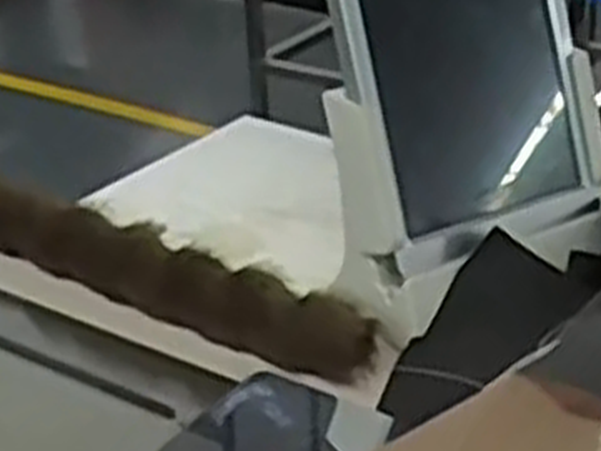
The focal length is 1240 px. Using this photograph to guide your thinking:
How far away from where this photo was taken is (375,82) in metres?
0.64

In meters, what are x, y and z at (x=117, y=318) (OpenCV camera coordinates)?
(-0.100, 0.051, 0.693)

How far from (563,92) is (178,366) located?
0.26 m

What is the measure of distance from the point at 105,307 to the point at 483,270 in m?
0.21

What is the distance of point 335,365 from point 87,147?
2078 mm

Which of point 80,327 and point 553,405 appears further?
point 80,327

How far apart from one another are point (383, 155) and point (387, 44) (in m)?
0.06

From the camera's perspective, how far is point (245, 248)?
30.13 inches

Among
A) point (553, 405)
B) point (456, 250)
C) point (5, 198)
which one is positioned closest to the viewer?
point (553, 405)

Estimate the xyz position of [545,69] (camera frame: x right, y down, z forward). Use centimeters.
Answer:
(13.5, -8.7, 67.5)

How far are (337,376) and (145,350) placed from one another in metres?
0.11

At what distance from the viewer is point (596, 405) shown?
56.1 cm

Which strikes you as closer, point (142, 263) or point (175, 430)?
point (175, 430)

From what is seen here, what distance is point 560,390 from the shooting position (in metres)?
0.57

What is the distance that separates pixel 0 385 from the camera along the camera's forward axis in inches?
24.89

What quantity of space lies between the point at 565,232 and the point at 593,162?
0.151ft

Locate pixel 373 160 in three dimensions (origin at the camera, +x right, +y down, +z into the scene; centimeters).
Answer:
(3.8, -3.3, 63.8)

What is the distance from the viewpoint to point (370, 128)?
24.85 inches

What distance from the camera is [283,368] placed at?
641 millimetres

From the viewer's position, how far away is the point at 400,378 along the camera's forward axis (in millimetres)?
647

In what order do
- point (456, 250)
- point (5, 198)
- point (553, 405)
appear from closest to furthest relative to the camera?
point (553, 405), point (456, 250), point (5, 198)

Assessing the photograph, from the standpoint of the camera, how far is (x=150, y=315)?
0.69 metres
